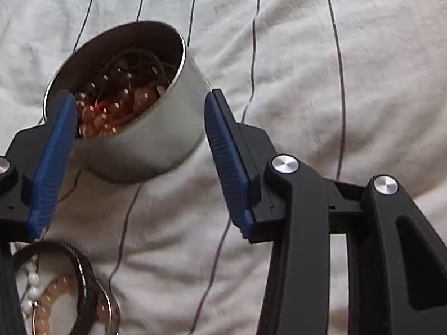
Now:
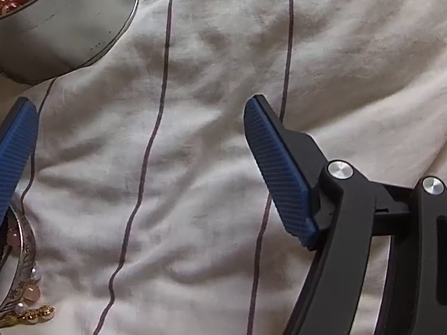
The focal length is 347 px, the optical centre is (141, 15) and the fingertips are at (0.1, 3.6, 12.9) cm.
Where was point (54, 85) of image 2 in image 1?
[142, 190]
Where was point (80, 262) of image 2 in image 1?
[158, 329]
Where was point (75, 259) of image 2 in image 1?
[155, 327]
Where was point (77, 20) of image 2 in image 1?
[162, 134]
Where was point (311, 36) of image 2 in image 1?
[359, 150]
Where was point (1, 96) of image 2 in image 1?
[92, 194]
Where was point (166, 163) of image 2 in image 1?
[235, 256]
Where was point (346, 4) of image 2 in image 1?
[391, 120]
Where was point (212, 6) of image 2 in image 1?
[278, 125]
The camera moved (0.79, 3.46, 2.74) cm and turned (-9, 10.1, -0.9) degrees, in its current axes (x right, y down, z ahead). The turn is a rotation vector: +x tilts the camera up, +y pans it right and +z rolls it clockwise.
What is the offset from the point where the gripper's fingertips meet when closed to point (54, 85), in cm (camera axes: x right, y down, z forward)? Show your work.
In image 1: (142, 190)
Lens distortion: too large to triangulate
Depth by eye ~ 15.4 cm
Right of the camera ~ -4.0 cm
Down from the camera ~ 3.2 cm
From the fingertips = (right, down, depth) - fingertips = (-4.0, 3.2, 15.4) - (0.1, 3.6, 12.9) = (-4.1, -0.4, 2.5) cm
Between the fingers? no
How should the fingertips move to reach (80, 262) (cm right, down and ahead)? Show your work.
In image 1: (158, 329)
Lens distortion: too large to triangulate
Depth by eye ~ 11.2 cm
Right of the camera ~ -2.5 cm
Down from the camera ~ 9.9 cm
From the fingertips = (right, down, depth) - fingertips = (-2.5, 9.9, 11.2) - (0.1, 3.6, 12.9) = (-2.6, 6.3, -1.7) cm
Between the fingers? no
